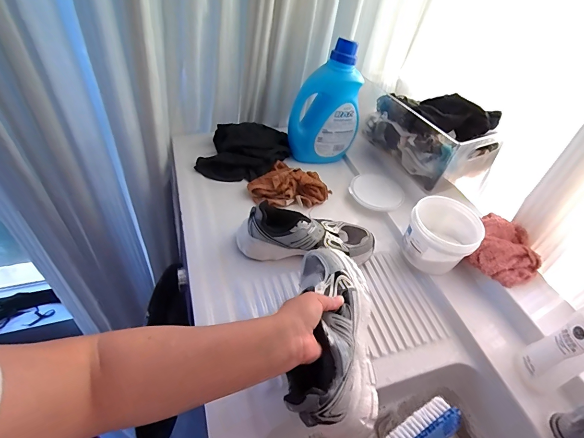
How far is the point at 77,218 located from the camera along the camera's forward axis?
867 millimetres

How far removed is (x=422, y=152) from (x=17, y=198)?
953 millimetres

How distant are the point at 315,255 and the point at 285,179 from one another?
242mm

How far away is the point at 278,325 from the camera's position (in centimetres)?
36.8

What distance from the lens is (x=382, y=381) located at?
0.509 metres

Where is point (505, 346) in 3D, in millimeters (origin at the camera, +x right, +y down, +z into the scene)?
(351, 210, 556)

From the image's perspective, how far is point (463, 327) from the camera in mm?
603

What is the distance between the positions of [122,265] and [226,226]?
521 mm

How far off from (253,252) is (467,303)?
0.401m

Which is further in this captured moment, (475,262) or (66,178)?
(66,178)

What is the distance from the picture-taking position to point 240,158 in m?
0.744

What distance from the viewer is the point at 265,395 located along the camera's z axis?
46.3 cm

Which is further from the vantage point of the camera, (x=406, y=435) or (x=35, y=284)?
(x=35, y=284)

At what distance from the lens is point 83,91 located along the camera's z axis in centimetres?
69.8

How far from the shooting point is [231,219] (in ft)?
2.177

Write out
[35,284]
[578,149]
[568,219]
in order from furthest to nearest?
[35,284] > [568,219] > [578,149]

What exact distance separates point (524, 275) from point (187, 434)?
1.222m

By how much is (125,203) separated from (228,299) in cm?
51.2

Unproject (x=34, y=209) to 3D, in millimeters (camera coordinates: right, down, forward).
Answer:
(-642, -23, 833)

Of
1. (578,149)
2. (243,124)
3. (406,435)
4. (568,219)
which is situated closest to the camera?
(406,435)

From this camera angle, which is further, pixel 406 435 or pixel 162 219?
pixel 162 219

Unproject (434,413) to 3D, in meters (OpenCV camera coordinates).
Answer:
(0.162, 0.221, 0.384)

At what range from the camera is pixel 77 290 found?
1.006m
